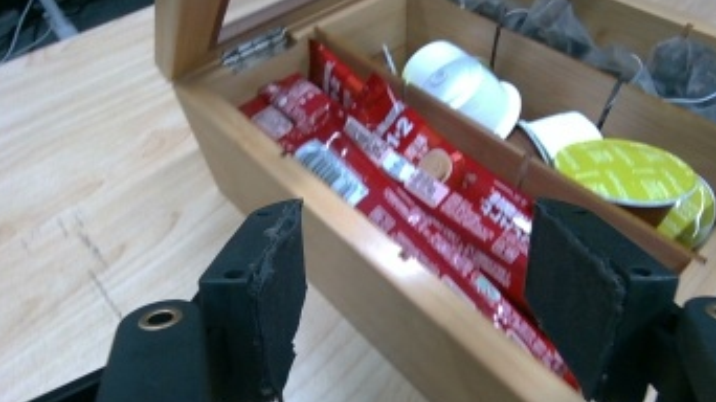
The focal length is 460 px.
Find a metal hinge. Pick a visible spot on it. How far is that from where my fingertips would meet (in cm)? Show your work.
Where the fingertips would meet: pixel (428, 253), depth ~ 11.2 cm
Metal hinge: pixel (269, 45), depth ~ 23.2 cm
Forward = object depth - fingertip depth = 23.2 - 11.2 = 12.0 cm
Right of the fingertips ~ -7.1 cm
Down from the fingertips ~ -10.5 cm
Total distance = sqrt(forward**2 + right**2 + down**2) = sqrt(12.0**2 + (-7.1)**2 + (-10.5)**2) = 17.5 cm
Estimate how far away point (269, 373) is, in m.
0.08
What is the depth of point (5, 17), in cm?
164.4
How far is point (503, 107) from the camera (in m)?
0.22
